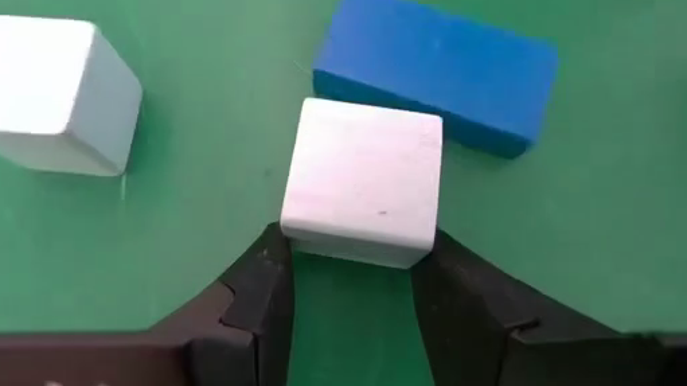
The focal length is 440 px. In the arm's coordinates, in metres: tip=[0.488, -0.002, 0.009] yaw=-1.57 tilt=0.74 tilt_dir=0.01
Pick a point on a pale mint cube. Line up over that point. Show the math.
Pale mint cube: at (363, 180)
Where the gripper would land: (354, 251)
Offset right in the picture ≈ 0.001 m
Offset up in the picture ≈ 0.009 m
Picture right, in the arm's axes = (cos(yaw), sin(yaw)) = (cos(-1.57), sin(-1.57)) = (0.001, -1.000)
Picture up, in the arm's axes = (-sin(yaw), cos(yaw)) = (1.000, 0.001)
Move = offset right * picture right + offset up * picture up = 0.001 * (0.001, -1.000) + 0.009 * (1.000, 0.001) = (0.009, -0.001) m
New position = tip + move = (0.488, -0.002) + (0.009, -0.001) = (0.497, -0.003) m
Length of the move = sqrt(0.009^2 + (-0.001)^2) = 0.009 m
Lined up to begin with (within 0.02 m)? 0.009 < 0.02, so yes
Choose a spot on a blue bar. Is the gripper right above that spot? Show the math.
Blue bar: at (434, 67)
Where the gripper would land: (354, 251)
Offset right in the picture ≈ 0.022 m
Offset up in the picture ≈ 0.044 m
Picture right, in the arm's axes = (cos(yaw), sin(yaw)) = (cos(-1.57), sin(-1.57)) = (0.001, -1.000)
Picture up, in the arm's axes = (-sin(yaw), cos(yaw)) = (1.000, 0.001)
Move = offset right * picture right + offset up * picture up = 0.022 * (0.001, -1.000) + 0.044 * (1.000, 0.001) = (0.044, -0.022) m
New position = tip + move = (0.488, -0.002) + (0.044, -0.022) = (0.532, -0.024) m
Length of the move = sqrt(0.044^2 + (-0.022)^2) = 0.049 m
Lined up (within 0.02 m)? 0.049 >= 0.02, so no
